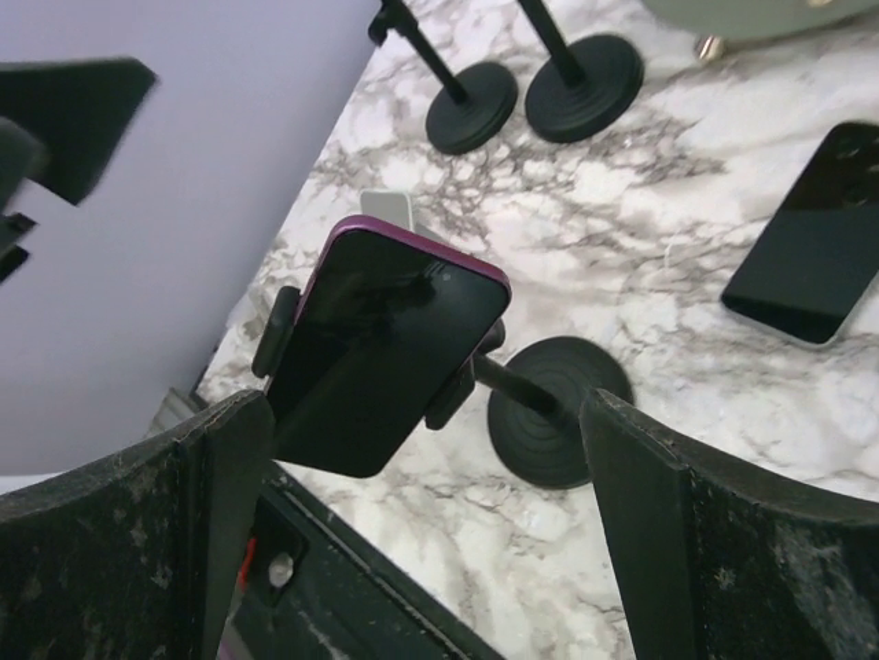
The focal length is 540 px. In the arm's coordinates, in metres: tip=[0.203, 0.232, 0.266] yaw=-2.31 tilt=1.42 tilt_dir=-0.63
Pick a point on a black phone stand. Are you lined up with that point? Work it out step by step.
Black phone stand: at (539, 392)
Spot straight below the gripper: (675, 530)
Gap right in the picture ≈ -0.059 m
Gap up in the picture ≈ 0.090 m
Picture right, in the arm's axes = (cos(yaw), sin(yaw)) = (cos(-2.31), sin(-2.31)) = (-0.674, -0.739)
Picture up, in the arm's axes = (-sin(yaw), cos(yaw)) = (0.739, -0.674)
Move = gap right × picture right + gap up × picture up = -0.059 × (-0.674, -0.739) + 0.090 × (0.739, -0.674) = (0.106, -0.017) m
Goal = tip + move = (0.203, 0.232) + (0.106, -0.017) = (0.309, 0.215) m
Length of the move = √(0.106² + (-0.017)²) = 0.107 m
Lined up (within 0.02 m)? 0.107 ≥ 0.02, so no
